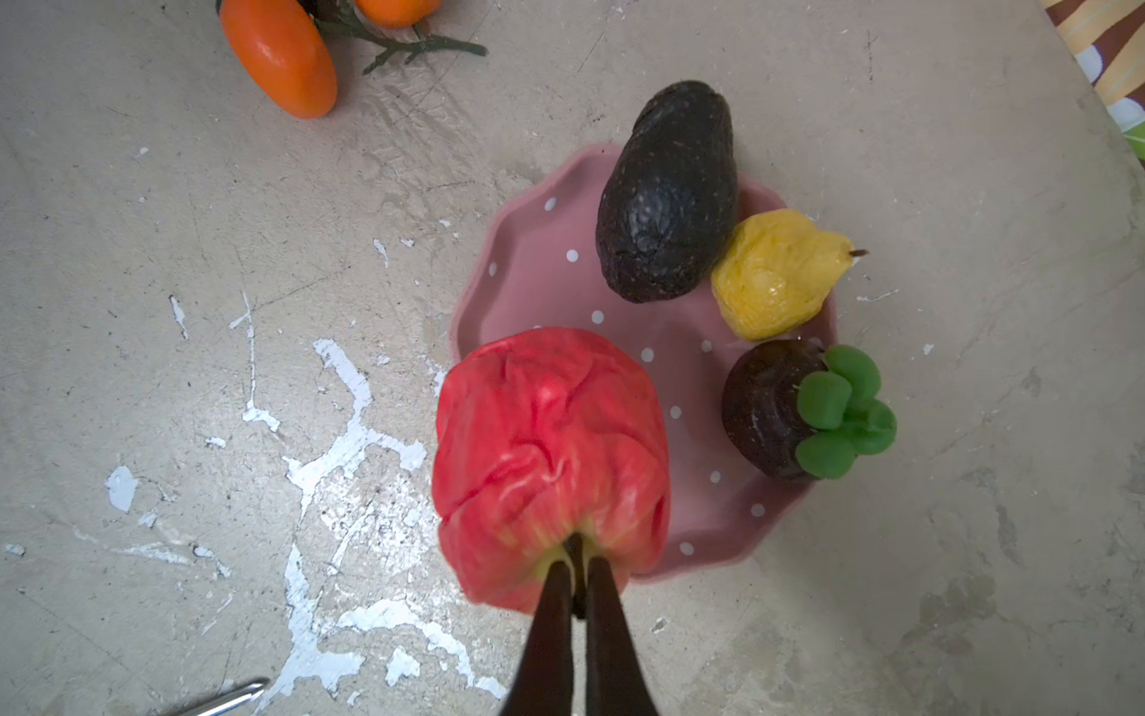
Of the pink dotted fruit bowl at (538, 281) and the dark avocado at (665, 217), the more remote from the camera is the pink dotted fruit bowl.
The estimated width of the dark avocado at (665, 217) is 5 cm.
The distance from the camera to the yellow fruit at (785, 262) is 17 cm.
